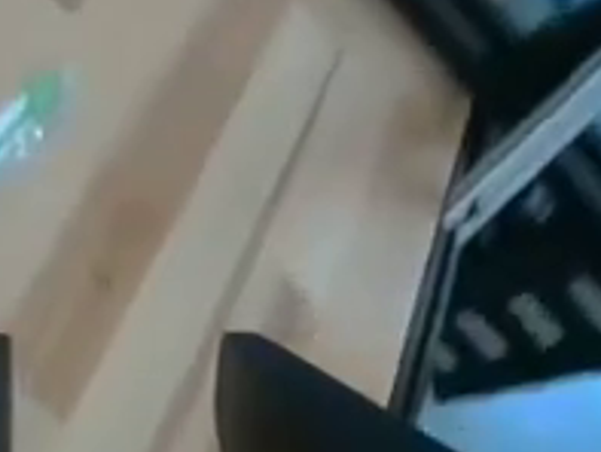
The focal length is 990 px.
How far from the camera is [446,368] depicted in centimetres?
80.9

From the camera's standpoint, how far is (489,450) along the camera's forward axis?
2.189 m

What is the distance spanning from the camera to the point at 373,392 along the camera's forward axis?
1.596 feet

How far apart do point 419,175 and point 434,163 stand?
20 mm

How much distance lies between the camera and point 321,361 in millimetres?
465

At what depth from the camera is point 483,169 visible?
598 millimetres

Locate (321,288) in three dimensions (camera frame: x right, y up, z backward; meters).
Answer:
(0.007, -0.029, -0.483)

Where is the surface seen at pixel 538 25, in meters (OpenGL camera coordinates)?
(0.134, 0.118, -0.628)

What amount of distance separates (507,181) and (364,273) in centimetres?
12.7

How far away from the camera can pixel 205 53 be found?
0.476 m

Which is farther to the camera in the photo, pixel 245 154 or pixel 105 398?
pixel 245 154

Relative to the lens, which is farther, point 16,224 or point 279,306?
point 279,306

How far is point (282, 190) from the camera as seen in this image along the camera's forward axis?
48.5 cm

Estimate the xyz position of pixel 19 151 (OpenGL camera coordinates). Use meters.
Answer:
(-0.107, 0.029, -0.370)

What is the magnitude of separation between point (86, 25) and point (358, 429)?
1.198 feet

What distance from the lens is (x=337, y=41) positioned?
56.6 centimetres

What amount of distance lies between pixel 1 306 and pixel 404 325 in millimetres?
238

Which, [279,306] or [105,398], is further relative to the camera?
[279,306]

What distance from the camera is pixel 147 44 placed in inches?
17.59

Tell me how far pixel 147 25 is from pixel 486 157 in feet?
0.779

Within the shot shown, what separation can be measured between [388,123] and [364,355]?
0.148 meters
